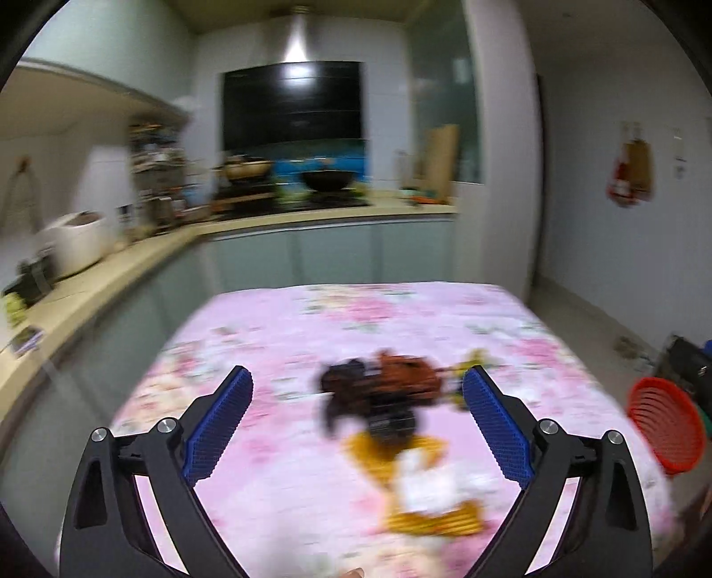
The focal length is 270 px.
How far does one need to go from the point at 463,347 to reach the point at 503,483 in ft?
0.733

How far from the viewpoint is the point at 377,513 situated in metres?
0.172

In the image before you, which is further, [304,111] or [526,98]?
[304,111]

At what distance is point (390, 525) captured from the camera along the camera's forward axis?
0.155 meters

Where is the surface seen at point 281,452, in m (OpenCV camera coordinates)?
(-0.074, 0.155, 0.231)

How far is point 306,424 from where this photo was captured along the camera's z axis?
266 millimetres

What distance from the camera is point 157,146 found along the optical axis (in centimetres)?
101.8

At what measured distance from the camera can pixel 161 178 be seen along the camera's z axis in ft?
3.526

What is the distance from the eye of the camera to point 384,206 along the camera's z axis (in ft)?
3.938

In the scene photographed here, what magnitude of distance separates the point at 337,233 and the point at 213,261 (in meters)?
0.579

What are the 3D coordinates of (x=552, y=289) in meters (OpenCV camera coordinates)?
(1.808, -0.052, 2.064)

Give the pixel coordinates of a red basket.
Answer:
(662, 427)

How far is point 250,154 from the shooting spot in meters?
1.416

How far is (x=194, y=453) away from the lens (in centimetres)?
5.8

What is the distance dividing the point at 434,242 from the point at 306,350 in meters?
1.053

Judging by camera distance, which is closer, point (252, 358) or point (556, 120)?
point (252, 358)

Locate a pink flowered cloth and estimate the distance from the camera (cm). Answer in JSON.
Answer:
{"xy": [311, 339], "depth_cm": 41.4}

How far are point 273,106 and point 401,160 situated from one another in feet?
2.783

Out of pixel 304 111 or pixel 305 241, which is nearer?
pixel 305 241
